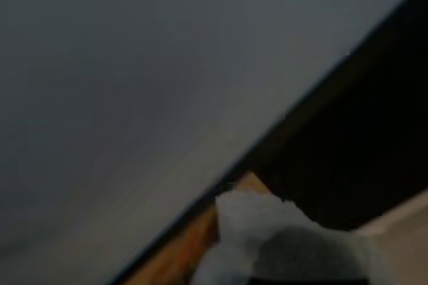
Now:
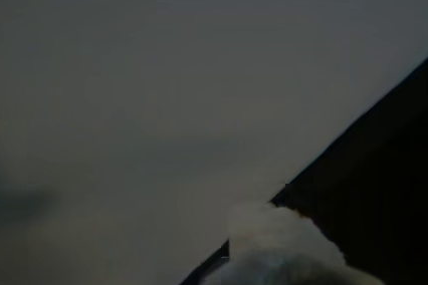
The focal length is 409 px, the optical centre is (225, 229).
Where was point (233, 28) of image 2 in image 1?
out of view
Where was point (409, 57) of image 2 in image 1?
out of view
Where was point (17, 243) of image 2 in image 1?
[24, 221]
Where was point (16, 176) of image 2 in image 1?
[51, 137]
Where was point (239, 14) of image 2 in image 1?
out of view
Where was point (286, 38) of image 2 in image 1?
out of view
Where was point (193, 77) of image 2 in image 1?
out of view
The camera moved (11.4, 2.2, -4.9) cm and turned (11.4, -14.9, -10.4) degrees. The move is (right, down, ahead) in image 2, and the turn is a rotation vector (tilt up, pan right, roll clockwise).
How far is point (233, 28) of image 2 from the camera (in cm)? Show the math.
In image 1: out of view, so can't triangulate
Estimated depth: about 19.5 cm
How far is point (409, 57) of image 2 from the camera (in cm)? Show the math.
In image 1: out of view, so can't triangulate
Estimated depth: about 22.5 cm
